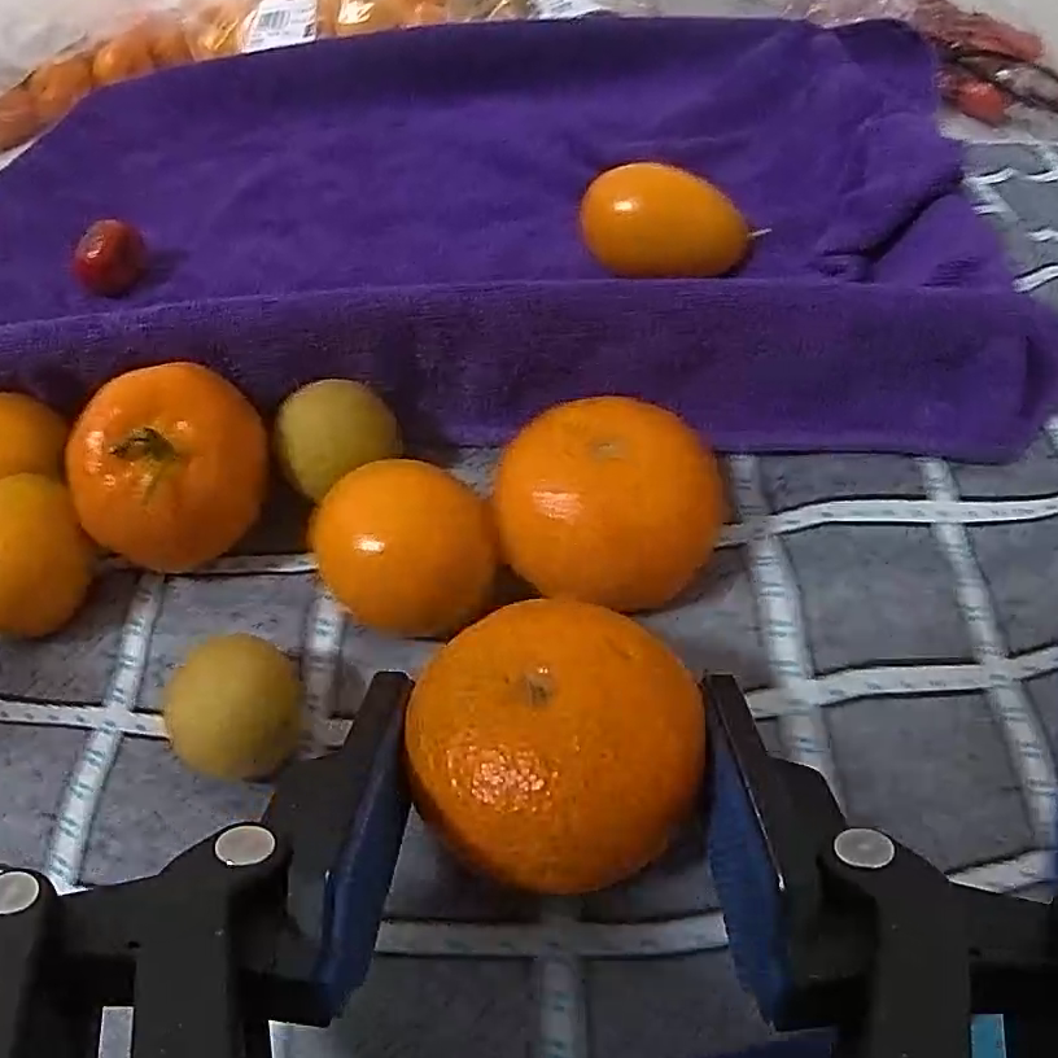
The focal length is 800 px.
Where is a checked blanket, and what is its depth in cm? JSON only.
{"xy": [995, 597], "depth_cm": 13.9}
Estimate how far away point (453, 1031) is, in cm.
9.3
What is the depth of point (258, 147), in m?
0.29
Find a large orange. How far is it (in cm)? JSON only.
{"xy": [556, 765], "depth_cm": 9.0}
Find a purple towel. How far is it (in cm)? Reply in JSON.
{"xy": [476, 169], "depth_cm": 25.8}
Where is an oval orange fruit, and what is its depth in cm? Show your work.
Location: (660, 221)
Edge pixels: (580, 220), (746, 220)
Apparent size = 746 - 580 = 166 px
Real size ≈ 4.2 cm
Depth = focal length · real size / apparent size = 800 · 4.2 / 166 = 20.2 cm
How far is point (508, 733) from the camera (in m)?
0.09
